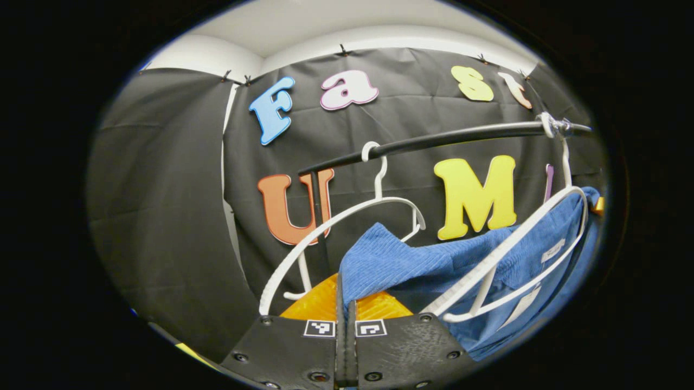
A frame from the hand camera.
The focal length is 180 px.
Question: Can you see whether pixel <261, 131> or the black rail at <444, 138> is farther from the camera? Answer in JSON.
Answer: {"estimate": "pixel <261, 131>"}

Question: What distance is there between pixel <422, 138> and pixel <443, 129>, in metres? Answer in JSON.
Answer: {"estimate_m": 0.464}

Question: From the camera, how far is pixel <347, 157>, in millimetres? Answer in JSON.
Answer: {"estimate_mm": 265}

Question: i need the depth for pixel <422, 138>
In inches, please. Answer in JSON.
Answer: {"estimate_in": 6.9}

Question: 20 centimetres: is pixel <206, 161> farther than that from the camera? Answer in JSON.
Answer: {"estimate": true}

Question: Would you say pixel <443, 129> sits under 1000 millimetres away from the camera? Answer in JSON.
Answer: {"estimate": true}

